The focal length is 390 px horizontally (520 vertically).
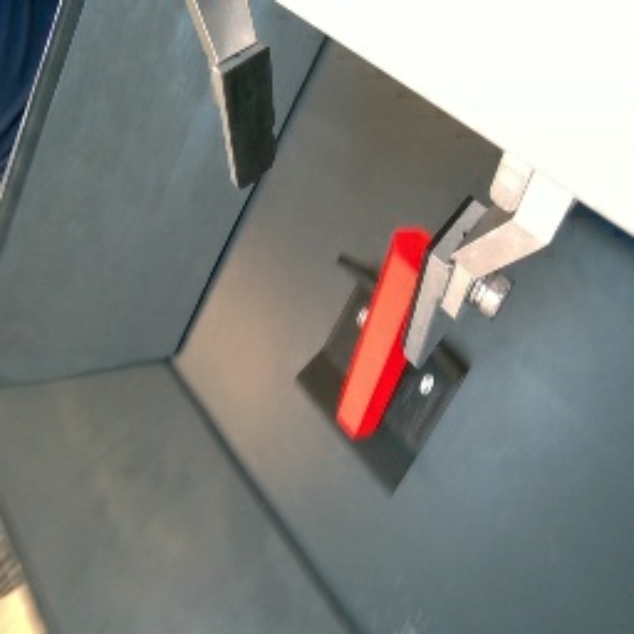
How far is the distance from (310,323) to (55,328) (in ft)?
0.997

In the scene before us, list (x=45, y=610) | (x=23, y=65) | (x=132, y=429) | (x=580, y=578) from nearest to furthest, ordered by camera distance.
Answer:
(x=580, y=578), (x=45, y=610), (x=132, y=429), (x=23, y=65)

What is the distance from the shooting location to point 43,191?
403 mm

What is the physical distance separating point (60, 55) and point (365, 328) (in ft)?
1.146

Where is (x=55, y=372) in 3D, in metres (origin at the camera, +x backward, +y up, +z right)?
(-0.470, -0.051, -0.312)

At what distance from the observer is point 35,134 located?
15.40 inches

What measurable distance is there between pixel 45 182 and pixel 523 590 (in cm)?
54.0

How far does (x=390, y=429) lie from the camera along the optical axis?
1.191 feet

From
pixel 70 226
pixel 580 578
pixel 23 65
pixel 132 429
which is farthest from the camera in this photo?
pixel 23 65

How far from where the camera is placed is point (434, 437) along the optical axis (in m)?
0.354

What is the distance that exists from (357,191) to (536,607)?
317 millimetres

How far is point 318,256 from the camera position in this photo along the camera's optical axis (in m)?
0.408

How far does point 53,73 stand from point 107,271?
0.511ft

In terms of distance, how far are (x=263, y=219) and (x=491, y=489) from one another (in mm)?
305

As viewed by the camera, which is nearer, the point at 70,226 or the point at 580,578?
the point at 580,578

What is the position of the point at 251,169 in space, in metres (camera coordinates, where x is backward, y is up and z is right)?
(-0.152, 0.044, -0.023)

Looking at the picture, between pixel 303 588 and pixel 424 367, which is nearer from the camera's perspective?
pixel 424 367

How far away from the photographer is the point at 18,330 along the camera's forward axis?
0.446 metres

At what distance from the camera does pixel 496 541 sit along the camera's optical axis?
330mm

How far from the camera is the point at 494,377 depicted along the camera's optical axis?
33.4 centimetres

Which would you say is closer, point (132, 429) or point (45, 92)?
point (45, 92)

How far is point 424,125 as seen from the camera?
0.362 metres

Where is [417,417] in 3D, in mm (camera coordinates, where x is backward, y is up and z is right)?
(-354, -69, 99)
